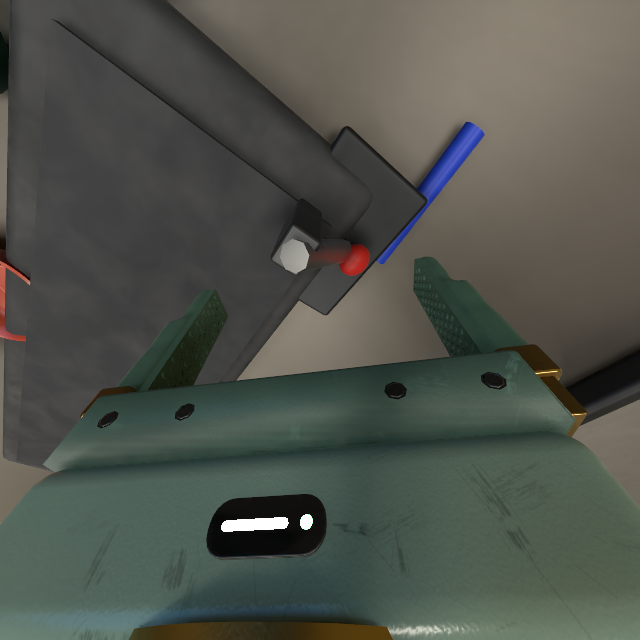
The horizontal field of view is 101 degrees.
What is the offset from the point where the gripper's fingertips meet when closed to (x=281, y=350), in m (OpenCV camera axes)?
(-0.043, 0.054, 0.163)

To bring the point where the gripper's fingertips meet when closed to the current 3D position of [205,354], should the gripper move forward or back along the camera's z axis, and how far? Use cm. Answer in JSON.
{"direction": "back", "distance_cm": 2.0}

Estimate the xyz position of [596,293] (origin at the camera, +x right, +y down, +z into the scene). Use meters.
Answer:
(0.278, -0.027, 0.266)

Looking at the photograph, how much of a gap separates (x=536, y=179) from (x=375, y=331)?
0.611 ft

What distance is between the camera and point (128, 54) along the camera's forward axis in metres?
0.147

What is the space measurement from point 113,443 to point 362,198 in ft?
0.623

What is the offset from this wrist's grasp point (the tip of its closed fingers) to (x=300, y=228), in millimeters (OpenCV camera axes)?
(-7, -30, -13)

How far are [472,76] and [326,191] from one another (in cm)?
11.8

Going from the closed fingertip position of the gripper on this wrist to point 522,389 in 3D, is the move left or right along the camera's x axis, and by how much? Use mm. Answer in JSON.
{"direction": "right", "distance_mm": 45}

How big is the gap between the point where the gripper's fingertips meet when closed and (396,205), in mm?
100

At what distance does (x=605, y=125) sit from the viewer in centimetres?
18.7

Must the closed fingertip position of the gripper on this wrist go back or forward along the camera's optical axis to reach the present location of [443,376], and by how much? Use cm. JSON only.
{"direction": "back", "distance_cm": 9.2}

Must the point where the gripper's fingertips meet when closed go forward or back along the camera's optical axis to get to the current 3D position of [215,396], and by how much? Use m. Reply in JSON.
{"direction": "back", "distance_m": 0.085}

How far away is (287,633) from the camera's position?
0.029 meters

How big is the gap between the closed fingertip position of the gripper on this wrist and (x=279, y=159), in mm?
95

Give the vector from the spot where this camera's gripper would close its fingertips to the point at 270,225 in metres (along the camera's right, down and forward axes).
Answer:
(-0.033, -0.052, 0.043)

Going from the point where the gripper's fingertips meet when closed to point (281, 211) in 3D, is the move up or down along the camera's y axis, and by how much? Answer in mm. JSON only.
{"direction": "up", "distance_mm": 60}

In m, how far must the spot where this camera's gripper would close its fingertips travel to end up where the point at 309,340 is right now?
0.159

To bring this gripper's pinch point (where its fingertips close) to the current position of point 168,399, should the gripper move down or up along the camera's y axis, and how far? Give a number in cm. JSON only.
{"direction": "down", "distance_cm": 3.8}

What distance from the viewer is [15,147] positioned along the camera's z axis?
0.569ft
